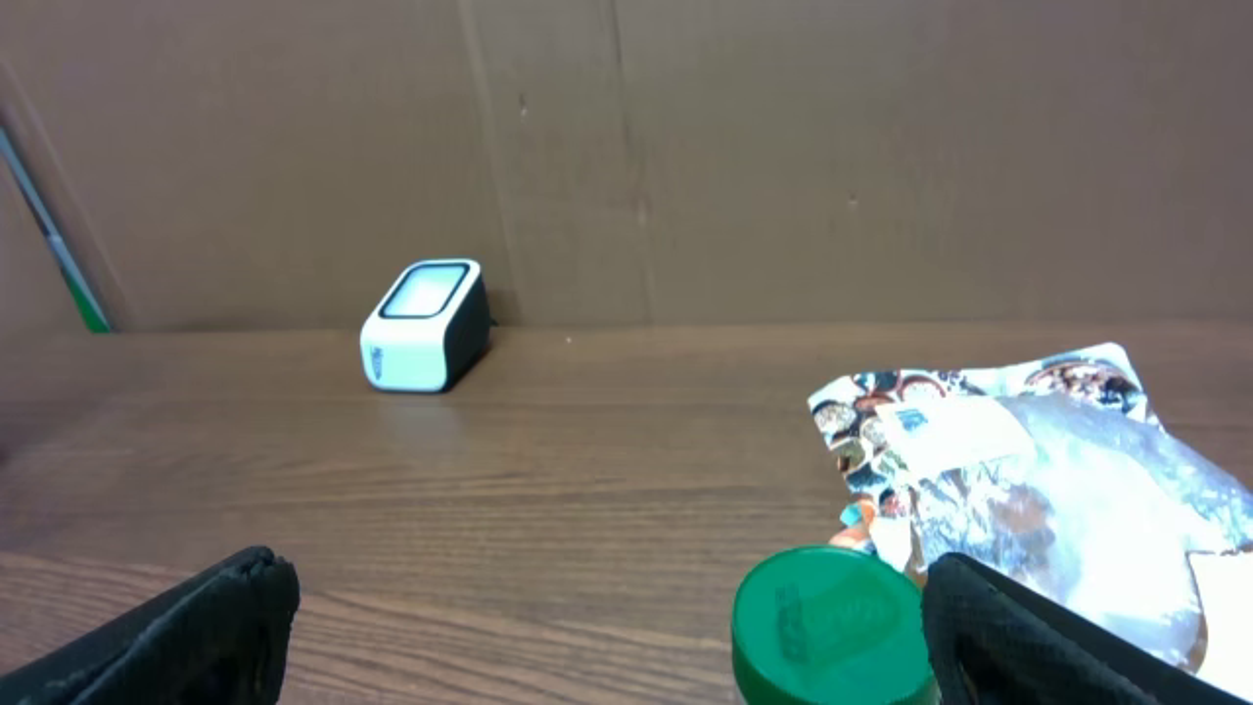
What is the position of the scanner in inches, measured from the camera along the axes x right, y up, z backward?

-7.0, 0.8, -22.5

